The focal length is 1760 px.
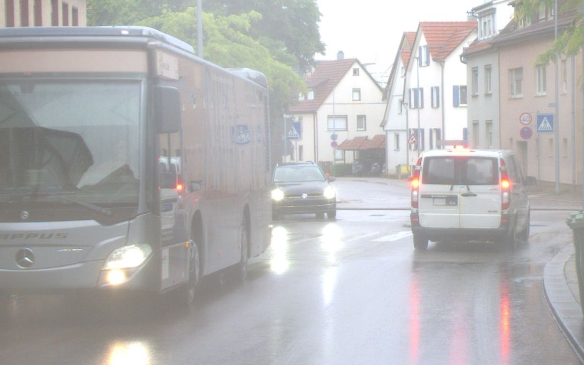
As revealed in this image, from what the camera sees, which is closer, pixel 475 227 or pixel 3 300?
pixel 3 300

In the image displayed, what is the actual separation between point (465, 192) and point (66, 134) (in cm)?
1476

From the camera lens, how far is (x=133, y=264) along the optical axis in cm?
1739

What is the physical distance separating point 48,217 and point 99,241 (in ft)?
1.79

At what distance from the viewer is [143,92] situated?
17599 millimetres

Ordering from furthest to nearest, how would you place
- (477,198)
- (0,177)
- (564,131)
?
(564,131) > (477,198) > (0,177)

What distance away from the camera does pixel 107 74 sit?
1759 centimetres

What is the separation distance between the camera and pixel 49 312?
1732 centimetres

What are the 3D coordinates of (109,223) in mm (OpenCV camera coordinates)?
(-1779, 397, 17283)

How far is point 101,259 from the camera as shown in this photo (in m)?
17.2

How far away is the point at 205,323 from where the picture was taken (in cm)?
1772

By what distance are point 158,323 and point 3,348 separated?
151 centimetres

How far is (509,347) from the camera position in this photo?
3101 cm

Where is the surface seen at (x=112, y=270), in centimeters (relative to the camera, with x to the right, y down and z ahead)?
(-176, 86, 1731)

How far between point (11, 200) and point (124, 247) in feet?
4.06

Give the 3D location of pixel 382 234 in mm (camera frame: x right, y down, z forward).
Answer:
(1896, 1086, 37037)

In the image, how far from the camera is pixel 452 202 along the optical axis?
102 ft

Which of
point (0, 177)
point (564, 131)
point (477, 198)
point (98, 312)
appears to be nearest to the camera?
point (98, 312)

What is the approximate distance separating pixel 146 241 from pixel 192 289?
5.74 ft

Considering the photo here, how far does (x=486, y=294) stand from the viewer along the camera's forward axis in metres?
31.1

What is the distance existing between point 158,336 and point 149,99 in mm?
2362

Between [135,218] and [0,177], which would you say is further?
[0,177]
